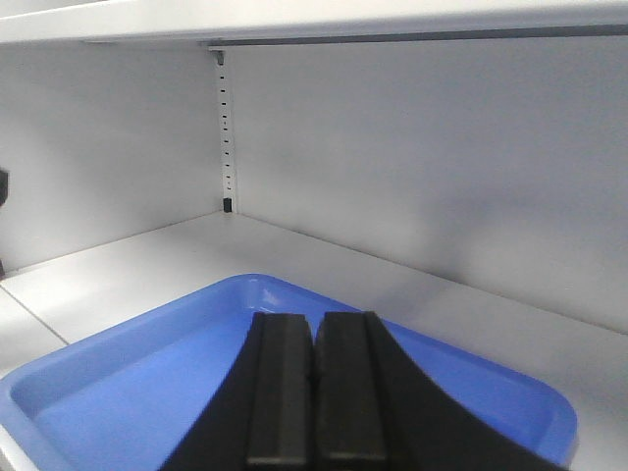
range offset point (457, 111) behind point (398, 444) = 44.9 cm
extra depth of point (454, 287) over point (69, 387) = 17.9 cm
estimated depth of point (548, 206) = 48.4 cm
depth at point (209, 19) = 21.1 cm
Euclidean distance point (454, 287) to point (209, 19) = 43.1 cm
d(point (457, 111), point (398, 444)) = 49.5 cm
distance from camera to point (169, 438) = 33.2 cm
